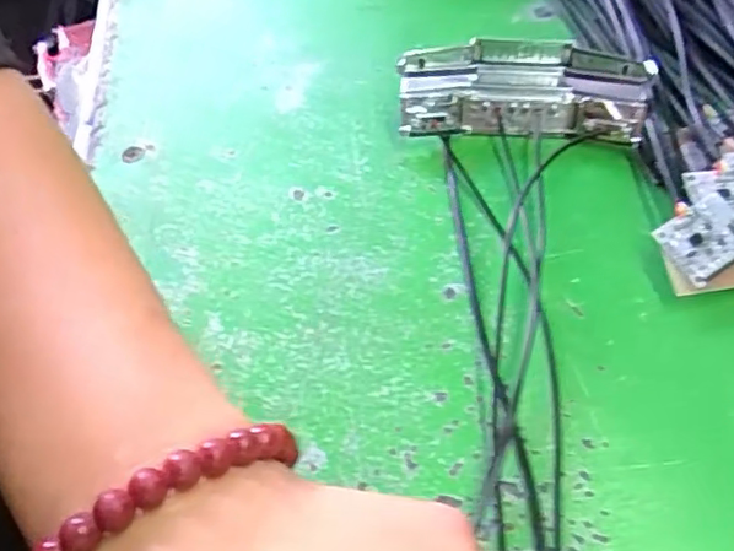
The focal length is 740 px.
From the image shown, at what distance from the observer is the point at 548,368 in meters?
0.245

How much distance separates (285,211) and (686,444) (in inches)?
6.60

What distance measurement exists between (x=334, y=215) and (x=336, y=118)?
54 millimetres

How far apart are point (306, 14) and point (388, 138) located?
104 mm

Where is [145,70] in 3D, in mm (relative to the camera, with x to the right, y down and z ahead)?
(-106, -98, 354)

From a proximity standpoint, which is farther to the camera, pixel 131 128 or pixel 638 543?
pixel 131 128

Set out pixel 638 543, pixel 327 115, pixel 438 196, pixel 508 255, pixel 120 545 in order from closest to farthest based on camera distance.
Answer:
1. pixel 120 545
2. pixel 638 543
3. pixel 508 255
4. pixel 438 196
5. pixel 327 115

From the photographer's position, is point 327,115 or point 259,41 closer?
point 327,115

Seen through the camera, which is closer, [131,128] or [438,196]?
[438,196]

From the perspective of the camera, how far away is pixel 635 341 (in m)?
0.249

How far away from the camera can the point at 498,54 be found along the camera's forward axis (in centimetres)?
30.4

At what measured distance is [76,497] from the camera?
0.505 ft

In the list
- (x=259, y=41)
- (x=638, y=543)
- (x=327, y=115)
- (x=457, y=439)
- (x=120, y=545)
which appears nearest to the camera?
(x=120, y=545)

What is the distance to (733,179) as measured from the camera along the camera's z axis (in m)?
0.271

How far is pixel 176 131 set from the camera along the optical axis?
32.5 cm

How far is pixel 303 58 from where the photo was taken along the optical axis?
1.148 ft

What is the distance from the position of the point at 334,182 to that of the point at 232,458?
16.0 centimetres

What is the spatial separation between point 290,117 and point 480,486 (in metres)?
0.181

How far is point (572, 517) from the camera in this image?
21.9 centimetres

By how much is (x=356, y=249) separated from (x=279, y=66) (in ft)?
0.386

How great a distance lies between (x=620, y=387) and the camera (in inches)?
9.48

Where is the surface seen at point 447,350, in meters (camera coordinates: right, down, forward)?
(0.028, 0.026, 0.254)

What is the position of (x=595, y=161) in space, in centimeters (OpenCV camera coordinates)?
(9.3, -4.6, 29.6)
